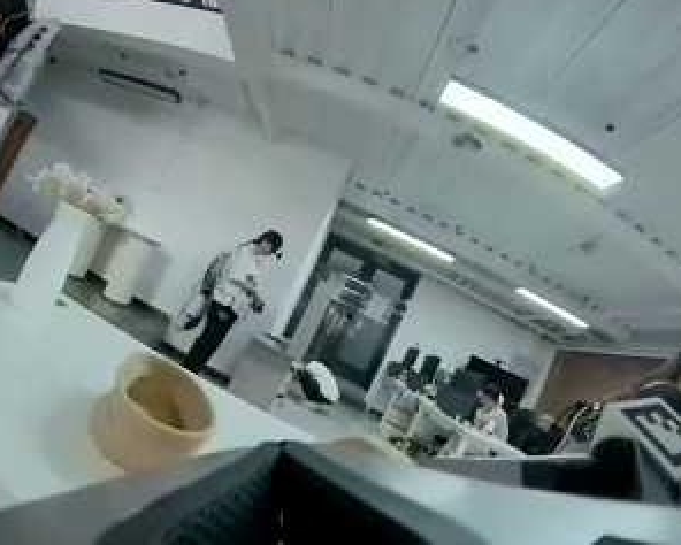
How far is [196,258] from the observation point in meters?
3.368

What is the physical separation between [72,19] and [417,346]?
558.8 cm

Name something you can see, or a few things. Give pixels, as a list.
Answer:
- box (150, 412)

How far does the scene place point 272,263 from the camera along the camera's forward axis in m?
3.492

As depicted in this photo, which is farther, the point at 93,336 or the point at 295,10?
the point at 295,10

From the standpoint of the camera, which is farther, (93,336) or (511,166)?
(511,166)

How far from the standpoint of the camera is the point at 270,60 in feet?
8.251

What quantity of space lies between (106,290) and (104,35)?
256.0 centimetres

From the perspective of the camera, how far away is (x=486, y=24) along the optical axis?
66.10 inches

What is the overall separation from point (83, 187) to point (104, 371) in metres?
0.341

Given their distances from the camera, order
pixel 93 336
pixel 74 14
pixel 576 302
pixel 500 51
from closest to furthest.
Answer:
1. pixel 93 336
2. pixel 500 51
3. pixel 74 14
4. pixel 576 302

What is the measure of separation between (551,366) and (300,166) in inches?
180.16

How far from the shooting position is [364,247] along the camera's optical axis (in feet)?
15.752

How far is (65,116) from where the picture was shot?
332.8cm

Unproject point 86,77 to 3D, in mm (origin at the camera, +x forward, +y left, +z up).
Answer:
(3431, 3211, 2635)

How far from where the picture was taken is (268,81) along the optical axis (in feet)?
8.950

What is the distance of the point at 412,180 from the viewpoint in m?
3.743

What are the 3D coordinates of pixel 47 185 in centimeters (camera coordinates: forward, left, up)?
(48.2, 52.3, 16.4)
